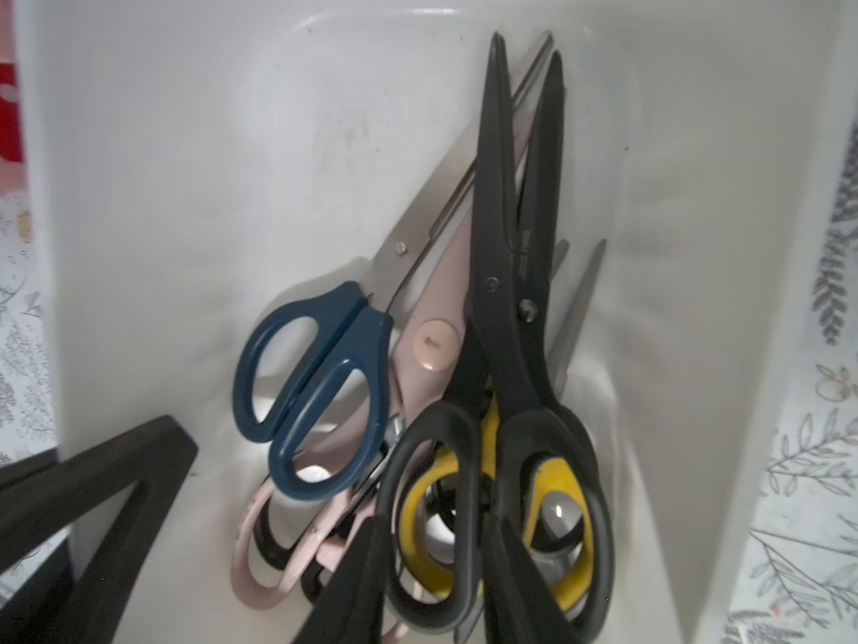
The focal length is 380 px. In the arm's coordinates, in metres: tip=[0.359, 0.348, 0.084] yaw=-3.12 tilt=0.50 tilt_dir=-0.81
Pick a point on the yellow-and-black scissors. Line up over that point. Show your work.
Yellow-and-black scissors: pixel (555, 473)
Spot straight below the gripper: (444, 522)
Error right in the image ≈ 0.026 m
Error up in the image ≈ 0.008 m
Image right, in the arm's axes = (cos(yaw), sin(yaw)) = (cos(-3.12), sin(-3.12)) = (-1.000, -0.022)
Image up, in the arm's axes = (-sin(yaw), cos(yaw)) = (0.022, -1.000)
Move = error right × image right + error up × image up = 0.026 × (-1.000, -0.022) + 0.008 × (0.022, -1.000) = (-0.026, -0.009) m
Goal = tip + move = (0.359, 0.348) + (-0.026, -0.009) = (0.333, 0.339) m
Length of the move = √((-0.026)² + (-0.009)²) = 0.028 m
Already lined up (within 0.02 m)? 0.028 ≥ 0.02, so no
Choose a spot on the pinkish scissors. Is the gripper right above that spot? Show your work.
Pinkish scissors: pixel (434, 344)
Spot straight below the gripper: (444, 522)
Error right in the image ≈ -0.014 m
Error up in the image ≈ 0.038 m
Image right, in the arm's axes = (cos(yaw), sin(yaw)) = (cos(-3.12), sin(-3.12)) = (-1.000, -0.022)
Image up, in the arm's axes = (-sin(yaw), cos(yaw)) = (0.022, -1.000)
Move = error right × image right + error up × image up = -0.014 × (-1.000, -0.022) + 0.038 × (0.022, -1.000) = (0.015, -0.038) m
Goal = tip + move = (0.359, 0.348) + (0.015, -0.038) = (0.374, 0.310) m
Length of the move = √(0.015² + (-0.038)²) = 0.041 m
Lined up (within 0.02 m)? 0.041 ≥ 0.02, so no
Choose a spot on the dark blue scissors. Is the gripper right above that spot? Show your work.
Dark blue scissors: pixel (353, 344)
Spot straight below the gripper: (444, 522)
Error right in the image ≈ -0.042 m
Error up in the image ≈ 0.037 m
Image right, in the arm's axes = (cos(yaw), sin(yaw)) = (cos(-3.12), sin(-3.12)) = (-1.000, -0.022)
Image up, in the arm's axes = (-sin(yaw), cos(yaw)) = (0.022, -1.000)
Move = error right × image right + error up × image up = -0.042 × (-1.000, -0.022) + 0.037 × (0.022, -1.000) = (0.043, -0.036) m
Goal = tip + move = (0.359, 0.348) + (0.043, -0.036) = (0.402, 0.312) m
Length of the move = √(0.043² + (-0.036)²) = 0.056 m
Lined up (within 0.02 m)? 0.056 ≥ 0.02, so no
